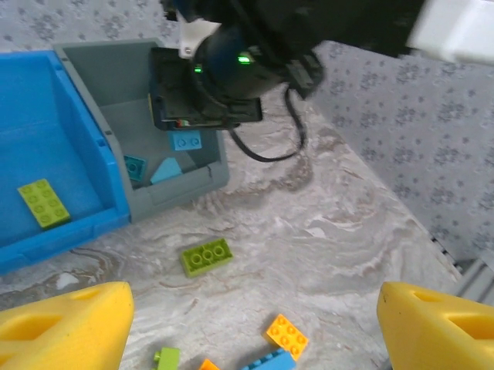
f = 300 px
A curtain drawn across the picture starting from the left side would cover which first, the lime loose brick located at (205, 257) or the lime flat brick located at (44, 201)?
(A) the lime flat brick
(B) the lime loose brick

A

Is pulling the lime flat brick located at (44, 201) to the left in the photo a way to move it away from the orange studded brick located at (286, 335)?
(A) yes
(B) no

A

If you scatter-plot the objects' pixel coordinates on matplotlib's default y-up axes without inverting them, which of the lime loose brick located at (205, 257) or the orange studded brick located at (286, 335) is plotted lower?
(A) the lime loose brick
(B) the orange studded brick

A

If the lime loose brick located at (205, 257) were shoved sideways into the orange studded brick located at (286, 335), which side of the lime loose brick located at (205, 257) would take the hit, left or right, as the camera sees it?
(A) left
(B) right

B

